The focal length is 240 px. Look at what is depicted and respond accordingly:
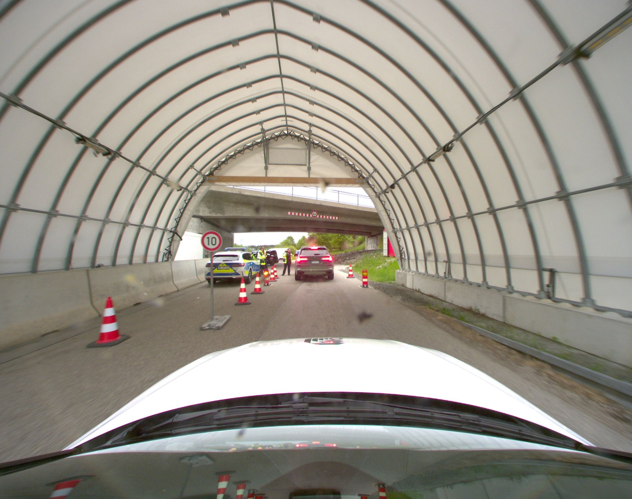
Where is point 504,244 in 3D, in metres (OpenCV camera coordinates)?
(4.08, -0.08, 5.25)

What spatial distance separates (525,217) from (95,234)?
404 inches

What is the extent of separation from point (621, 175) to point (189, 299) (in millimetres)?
9492

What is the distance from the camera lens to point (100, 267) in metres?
6.89

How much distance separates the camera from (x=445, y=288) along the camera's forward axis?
282 inches

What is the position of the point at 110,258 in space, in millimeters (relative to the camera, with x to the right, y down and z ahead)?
(-6371, 299, 7171)

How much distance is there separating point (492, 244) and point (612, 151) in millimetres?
2783

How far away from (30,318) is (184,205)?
6.66 meters

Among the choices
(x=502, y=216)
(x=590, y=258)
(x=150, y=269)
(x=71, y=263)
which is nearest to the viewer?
(x=590, y=258)

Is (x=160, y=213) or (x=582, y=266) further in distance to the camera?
(x=160, y=213)

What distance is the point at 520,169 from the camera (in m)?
4.39

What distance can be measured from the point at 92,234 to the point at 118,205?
103 centimetres

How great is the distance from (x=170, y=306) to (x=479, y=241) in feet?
27.3

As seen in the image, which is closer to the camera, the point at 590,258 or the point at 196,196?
the point at 590,258

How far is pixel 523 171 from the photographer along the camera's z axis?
14.2 feet

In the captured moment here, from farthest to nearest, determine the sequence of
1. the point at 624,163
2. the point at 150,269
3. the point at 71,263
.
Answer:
the point at 150,269
the point at 71,263
the point at 624,163

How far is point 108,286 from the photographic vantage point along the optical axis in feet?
19.9

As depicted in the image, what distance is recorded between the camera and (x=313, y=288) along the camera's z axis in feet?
30.8

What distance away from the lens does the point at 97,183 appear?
5.98 metres

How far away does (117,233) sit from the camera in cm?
719

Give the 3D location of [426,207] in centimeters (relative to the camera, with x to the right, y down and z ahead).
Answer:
(351, -132, 782)

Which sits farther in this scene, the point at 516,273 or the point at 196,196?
the point at 196,196

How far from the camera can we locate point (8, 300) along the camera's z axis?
4012 millimetres
